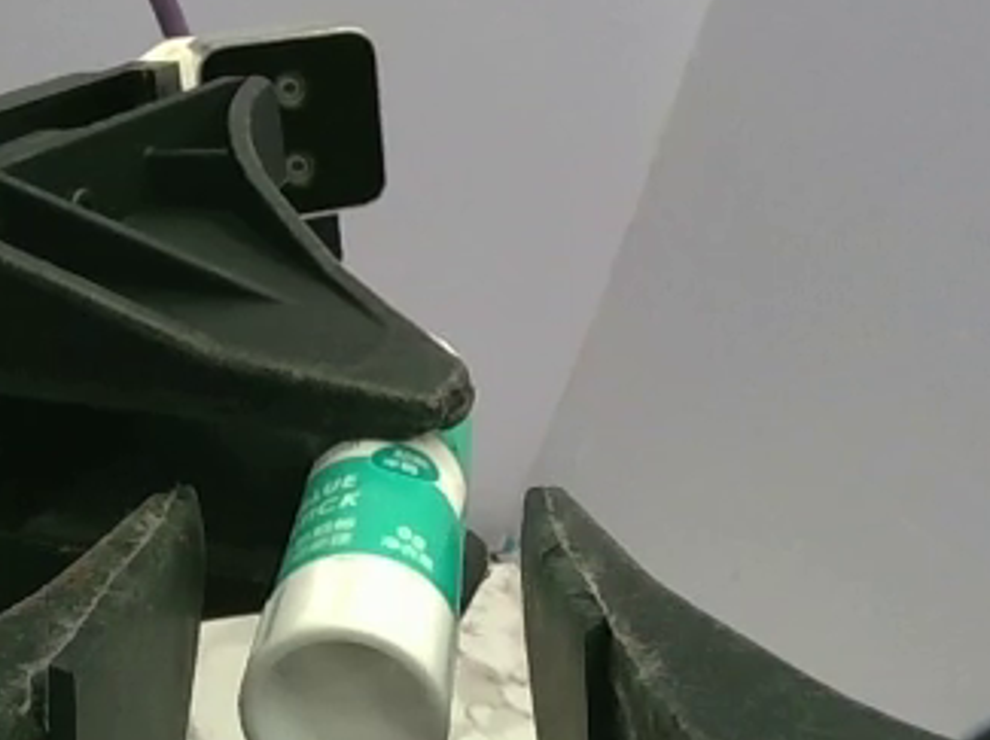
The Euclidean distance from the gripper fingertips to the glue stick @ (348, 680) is 4 centimetres.
